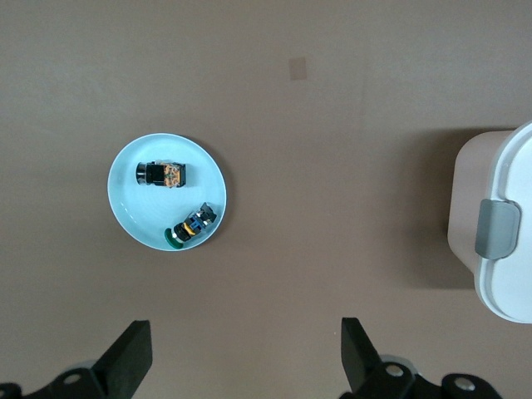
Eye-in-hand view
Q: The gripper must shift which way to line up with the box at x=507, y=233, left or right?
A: I'm going with right.
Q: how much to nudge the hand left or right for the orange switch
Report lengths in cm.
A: Roughly 14.6 centimetres to the left.
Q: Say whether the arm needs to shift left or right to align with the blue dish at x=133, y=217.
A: Left, that's it.
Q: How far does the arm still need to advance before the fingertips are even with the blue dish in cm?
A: I'd say 35.6 centimetres.
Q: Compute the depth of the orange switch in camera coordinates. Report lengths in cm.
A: Maybe 47.2 centimetres.
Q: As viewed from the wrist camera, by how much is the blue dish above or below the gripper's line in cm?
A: Jog 0.8 centimetres up.
